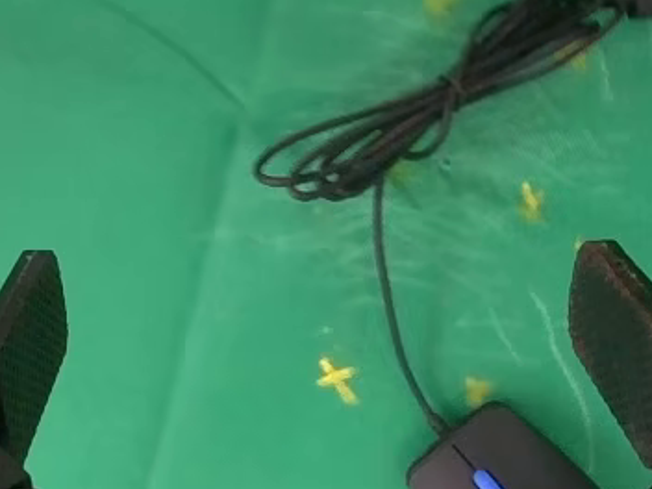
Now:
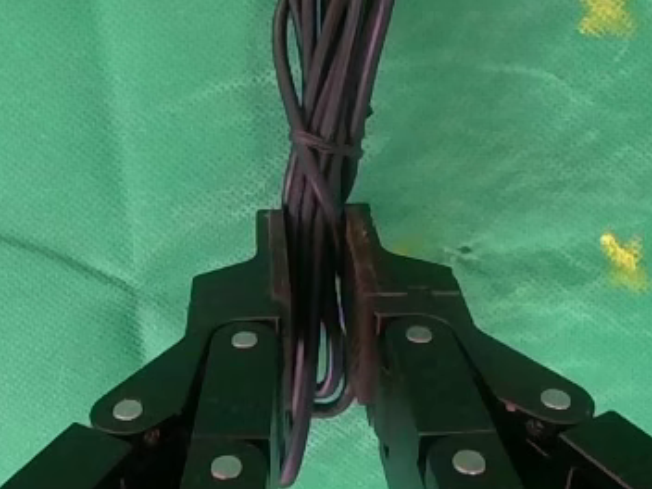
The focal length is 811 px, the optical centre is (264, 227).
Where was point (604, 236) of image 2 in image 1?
[525, 183]
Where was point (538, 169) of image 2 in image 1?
[504, 128]
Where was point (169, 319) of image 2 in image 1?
[257, 137]
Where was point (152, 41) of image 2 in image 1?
out of view
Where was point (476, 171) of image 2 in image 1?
[470, 115]
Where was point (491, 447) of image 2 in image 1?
on the gripper
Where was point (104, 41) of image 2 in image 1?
out of view
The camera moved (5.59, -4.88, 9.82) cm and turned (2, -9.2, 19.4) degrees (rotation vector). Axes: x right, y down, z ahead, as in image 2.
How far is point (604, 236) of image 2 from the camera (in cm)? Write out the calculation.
Match in image 1: (525, 183)
Lens distortion: small
Without the rotation = (525, 183) rotated by (-2, 9.2, -19.4) degrees = (647, 97)
Parallax in y = 97 - 236 = -139 px
Pixels from centre = 97 - 227 = -130 px
Depth = (focal length * move down - pixels from centre * move ahead) / parallax = (811 * (-4.88) - (-130) * 9.82) / (-139) = (-3957.68 - (-1276.6)) / (-139) = -2681.08 / (-139) = 19.3 cm
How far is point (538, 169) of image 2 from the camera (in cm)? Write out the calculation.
Match in image 1: (504, 128)
Lens distortion: small
Without the rotation = (504, 128) rotated by (-2, 9.2, -19.4) degrees = (604, 51)
Parallax in y = 51 - 169 = -118 px
Pixels from centre = 51 - 227 = -176 px
Depth = (focal length * move down - pixels from centre * move ahead) / parallax = (811 * (-4.88) - (-176) * 9.82) / (-118) = (-3957.68 - (-1728.32)) / (-118) = -2229.36 / (-118) = 18.9 cm
